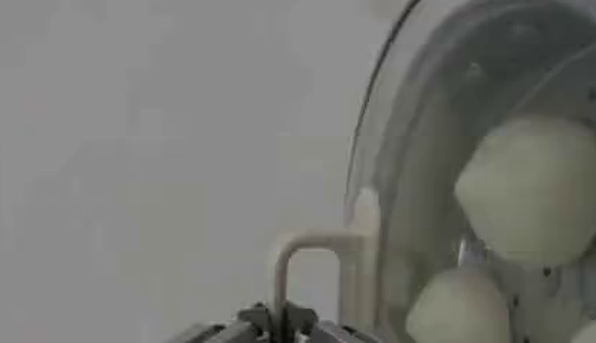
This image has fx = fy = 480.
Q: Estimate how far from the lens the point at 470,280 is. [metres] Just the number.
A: 0.299
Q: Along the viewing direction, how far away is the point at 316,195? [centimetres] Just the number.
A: 54.7
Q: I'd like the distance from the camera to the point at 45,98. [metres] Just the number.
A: 0.501
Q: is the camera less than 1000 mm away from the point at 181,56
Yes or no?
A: yes
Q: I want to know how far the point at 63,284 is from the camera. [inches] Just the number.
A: 19.8
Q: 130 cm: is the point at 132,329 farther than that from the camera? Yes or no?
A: no
